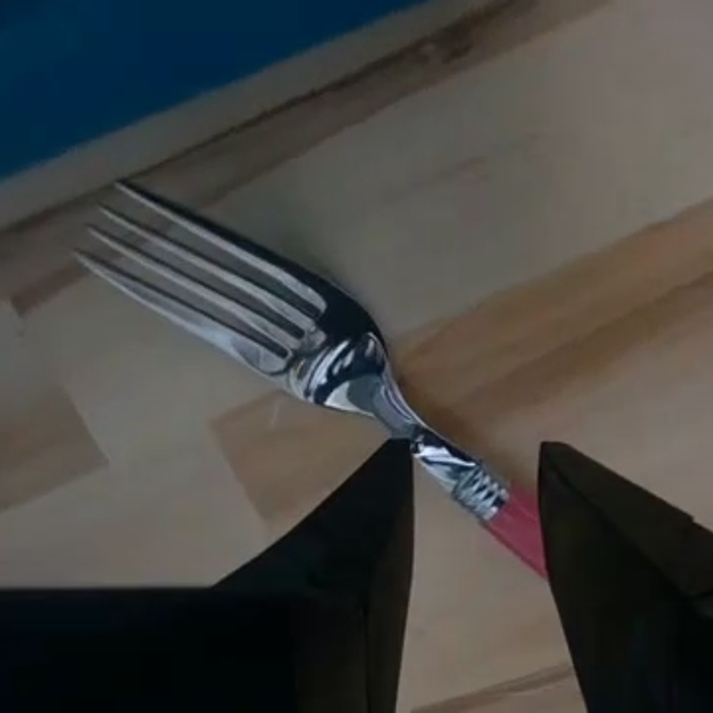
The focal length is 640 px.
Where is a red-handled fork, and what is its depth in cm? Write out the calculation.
Position in the image: (311, 365)
Edges: (312, 403), (370, 318)
Span in pixels = sqrt((370 - 312)^2 + (403 - 318)^2) = 103 px
Real span ≈ 2.3 cm
Depth = focal length * real span / span in pixels = 640 * 2.3 / 103 = 14.3 cm
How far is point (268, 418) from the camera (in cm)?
15.0
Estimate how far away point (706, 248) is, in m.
0.135
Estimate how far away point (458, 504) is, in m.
0.151
